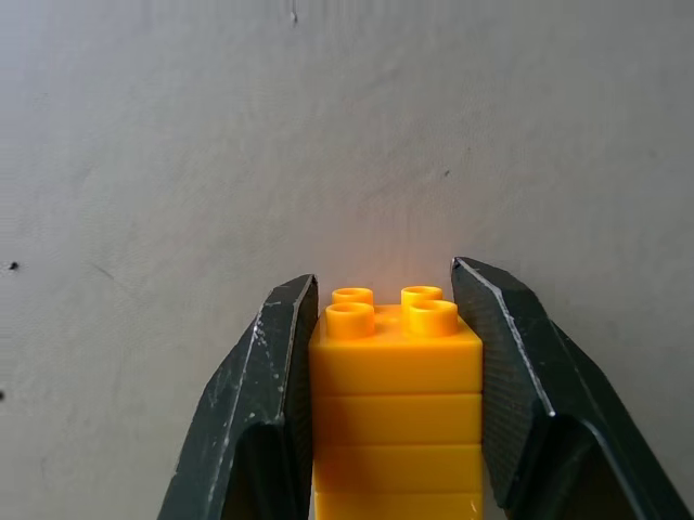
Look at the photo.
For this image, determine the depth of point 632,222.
Roughly 102 millimeters

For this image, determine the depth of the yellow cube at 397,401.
Roughly 77 millimeters

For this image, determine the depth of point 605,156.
Roughly 101 millimeters

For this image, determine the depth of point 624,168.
Roughly 101 millimeters

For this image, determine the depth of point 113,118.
Roughly 115 millimeters

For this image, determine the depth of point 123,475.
Roughly 121 millimeters

